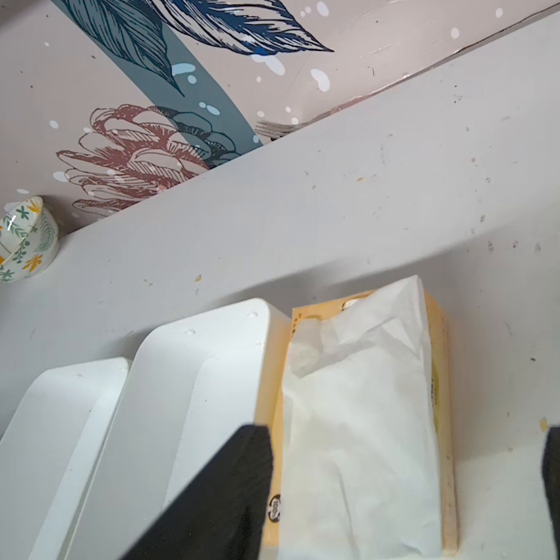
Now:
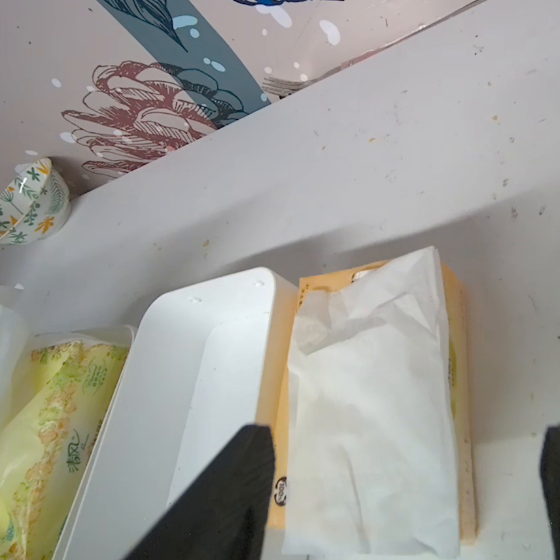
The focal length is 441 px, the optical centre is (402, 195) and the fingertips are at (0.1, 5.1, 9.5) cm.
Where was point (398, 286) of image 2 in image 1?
[386, 312]
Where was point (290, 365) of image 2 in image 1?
[284, 389]
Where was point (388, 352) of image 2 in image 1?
[377, 372]
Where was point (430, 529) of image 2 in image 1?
[415, 532]
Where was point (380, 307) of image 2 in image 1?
[369, 332]
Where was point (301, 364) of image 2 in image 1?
[295, 387]
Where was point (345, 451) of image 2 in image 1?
[336, 466]
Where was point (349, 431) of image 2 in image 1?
[339, 447]
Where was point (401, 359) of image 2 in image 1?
[388, 378]
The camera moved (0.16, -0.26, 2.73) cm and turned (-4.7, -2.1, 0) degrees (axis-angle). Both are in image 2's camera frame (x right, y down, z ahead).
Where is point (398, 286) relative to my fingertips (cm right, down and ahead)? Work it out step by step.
In image 1: (386, 312)
Lens distortion: small, but non-square pixels can throw off triangulation
Depth by eye ≈ 22.6 cm
Right of the camera ≈ -0.2 cm
Down from the camera ≈ 4.4 cm
Offset = (right, down, depth) - fingertips = (-0.2, 4.4, 22.6) - (0.1, 5.1, 9.5) = (-0.3, -0.7, 13.1) cm
Between the fingers? no
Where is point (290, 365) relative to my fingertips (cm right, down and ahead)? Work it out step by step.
In image 1: (284, 389)
Lens distortion: small, but non-square pixels can throw off triangulation
Depth by eye ≈ 23.4 cm
Right of the camera ≈ -6.0 cm
Down from the camera ≈ 8.4 cm
Offset = (right, down, depth) - fingertips = (-6.0, 8.4, 23.4) - (0.1, 5.1, 9.5) = (-6.1, 3.3, 13.9) cm
Between the fingers? no
